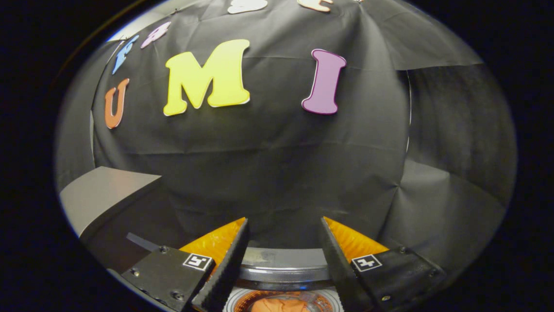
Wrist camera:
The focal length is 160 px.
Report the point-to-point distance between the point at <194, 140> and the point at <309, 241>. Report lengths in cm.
81.5 cm.
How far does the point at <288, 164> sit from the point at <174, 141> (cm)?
48.0 cm.
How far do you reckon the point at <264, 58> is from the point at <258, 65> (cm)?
4.2 cm.
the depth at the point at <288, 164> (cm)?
60.6 cm.
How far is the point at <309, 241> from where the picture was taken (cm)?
74.5 cm.
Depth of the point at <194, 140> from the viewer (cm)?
53.5 cm.
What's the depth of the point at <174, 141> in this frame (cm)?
52.9 cm.
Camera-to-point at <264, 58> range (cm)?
44.2 cm.
